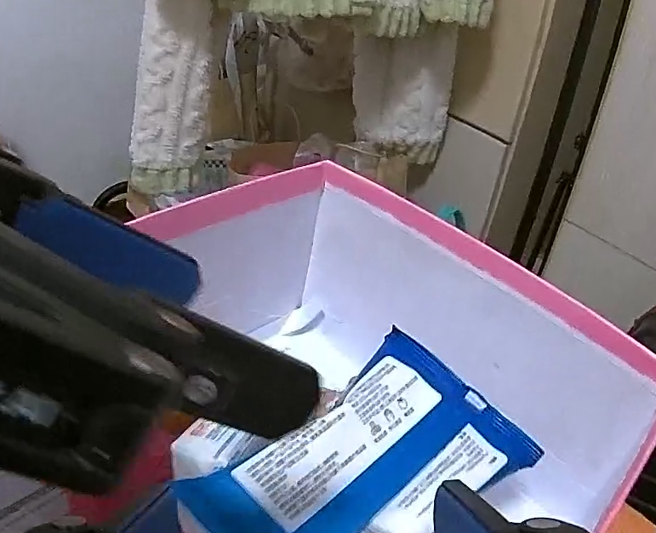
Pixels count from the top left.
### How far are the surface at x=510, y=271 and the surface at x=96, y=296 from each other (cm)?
It comes to 21.7 cm.

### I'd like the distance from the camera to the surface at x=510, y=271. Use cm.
About 27.3 cm.

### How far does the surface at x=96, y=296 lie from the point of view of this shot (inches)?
That's 3.5 in.

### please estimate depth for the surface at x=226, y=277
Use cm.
It's about 31.0 cm away.

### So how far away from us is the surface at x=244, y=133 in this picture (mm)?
I'd estimate 1428 mm.

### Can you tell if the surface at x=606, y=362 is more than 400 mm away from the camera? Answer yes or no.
No

